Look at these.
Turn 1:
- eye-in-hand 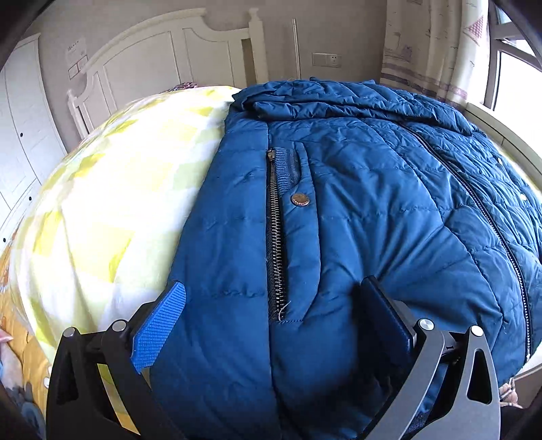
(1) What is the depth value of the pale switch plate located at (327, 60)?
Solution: It's about 903 millimetres away.
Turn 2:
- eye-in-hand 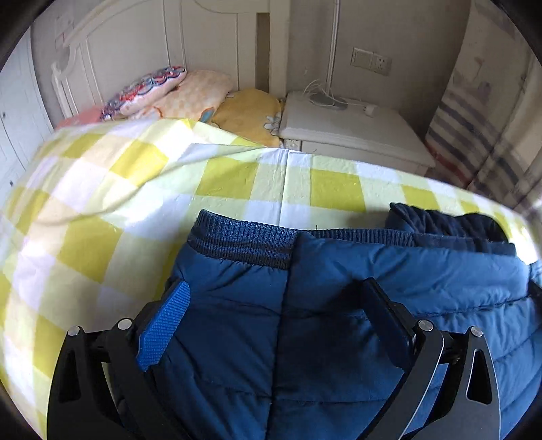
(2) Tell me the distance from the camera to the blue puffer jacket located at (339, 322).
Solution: About 106 millimetres from the camera.
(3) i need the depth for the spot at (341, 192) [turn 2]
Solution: It's about 206 millimetres away.
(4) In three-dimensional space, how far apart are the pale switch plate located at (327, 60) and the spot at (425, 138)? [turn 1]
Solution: It's about 1090 millimetres.
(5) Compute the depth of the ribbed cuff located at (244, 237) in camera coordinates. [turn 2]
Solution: Somewhere near 123 millimetres.
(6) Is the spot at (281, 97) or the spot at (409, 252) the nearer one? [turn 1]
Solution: The spot at (409, 252) is closer.
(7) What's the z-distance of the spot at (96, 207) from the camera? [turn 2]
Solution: Roughly 149 millimetres from the viewpoint.
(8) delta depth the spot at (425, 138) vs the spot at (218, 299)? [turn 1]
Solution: The gap is 105 millimetres.
